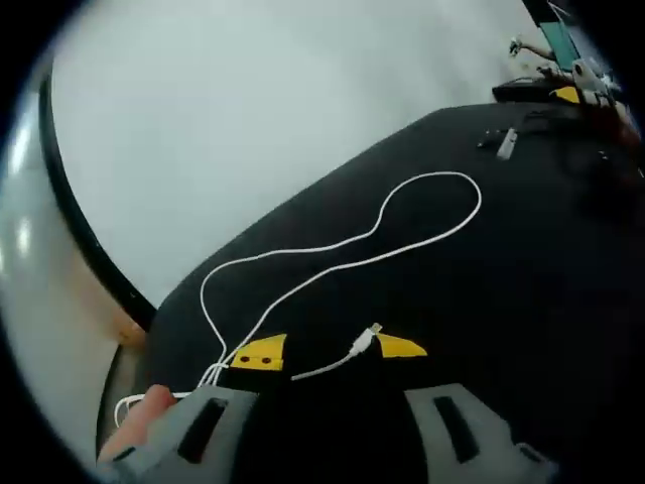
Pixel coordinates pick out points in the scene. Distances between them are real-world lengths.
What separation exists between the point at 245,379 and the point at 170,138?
54.1 cm

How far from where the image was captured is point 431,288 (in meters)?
0.14

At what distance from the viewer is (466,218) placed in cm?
16.7

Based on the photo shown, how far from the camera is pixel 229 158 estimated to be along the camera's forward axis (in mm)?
443

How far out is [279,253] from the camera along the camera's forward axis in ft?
0.99

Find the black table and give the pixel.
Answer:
(524, 303)

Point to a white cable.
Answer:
[348,265]

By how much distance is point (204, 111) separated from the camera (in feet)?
1.23

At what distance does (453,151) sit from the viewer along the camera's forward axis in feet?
0.95

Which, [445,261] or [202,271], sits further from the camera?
[202,271]

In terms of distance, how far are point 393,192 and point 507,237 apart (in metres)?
0.17

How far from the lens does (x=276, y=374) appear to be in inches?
2.74

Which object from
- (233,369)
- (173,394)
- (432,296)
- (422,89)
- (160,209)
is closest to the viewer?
(233,369)

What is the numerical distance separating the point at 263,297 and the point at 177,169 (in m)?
0.40

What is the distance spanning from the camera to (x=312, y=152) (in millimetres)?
525

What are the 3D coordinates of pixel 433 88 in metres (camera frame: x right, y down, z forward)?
(0.423, -0.612, 0.600)

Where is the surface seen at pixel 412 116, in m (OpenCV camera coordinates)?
(0.299, -0.441, 0.606)

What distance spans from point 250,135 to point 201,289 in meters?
0.36
